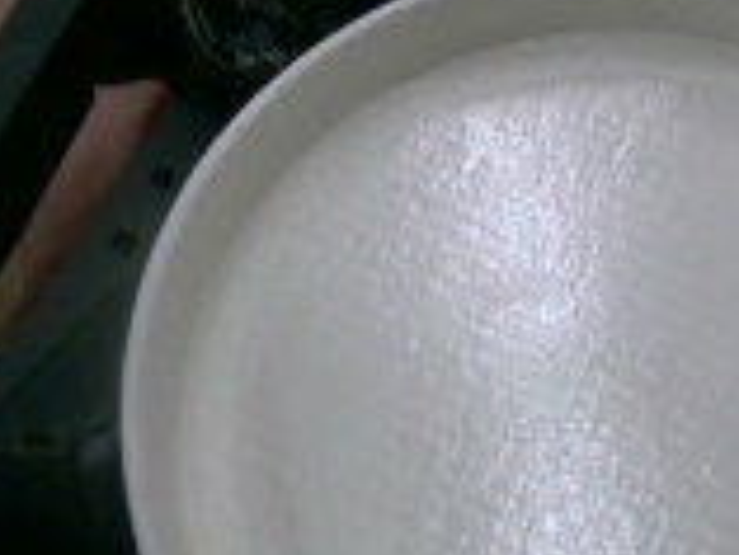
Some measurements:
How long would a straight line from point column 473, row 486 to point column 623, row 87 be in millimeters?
37 millimetres
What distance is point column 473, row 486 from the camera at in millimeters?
73 millimetres
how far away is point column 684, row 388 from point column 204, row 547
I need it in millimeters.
36 millimetres
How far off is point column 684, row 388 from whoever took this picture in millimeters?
74 millimetres
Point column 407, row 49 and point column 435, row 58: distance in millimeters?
3 millimetres
